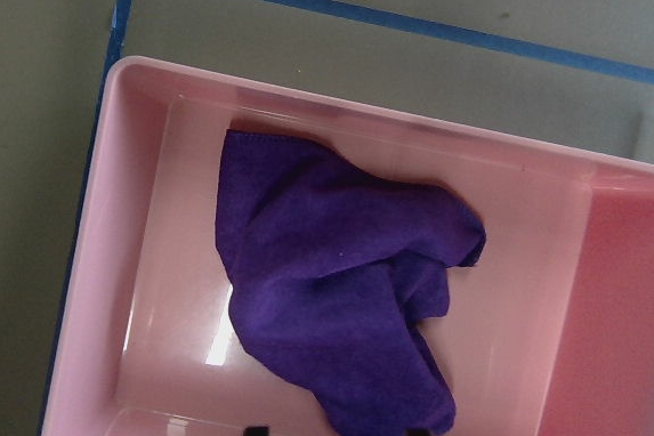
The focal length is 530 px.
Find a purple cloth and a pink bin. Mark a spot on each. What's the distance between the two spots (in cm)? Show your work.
Purple cloth: at (336, 276), depth ≈ 33.7 cm
Pink bin: at (113, 242), depth ≈ 31.2 cm
Gap in the image plane ≈ 13.6 cm
Depth gap = 33.7 - 31.2 = 2.5 cm
Distance = sqrt(gap in the image plane^2 + depth gap^2) = sqrt(13.6^2 + 2.5^2) = 13.8 cm
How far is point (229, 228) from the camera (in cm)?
35.9
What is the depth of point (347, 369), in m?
0.342
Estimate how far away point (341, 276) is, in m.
0.336
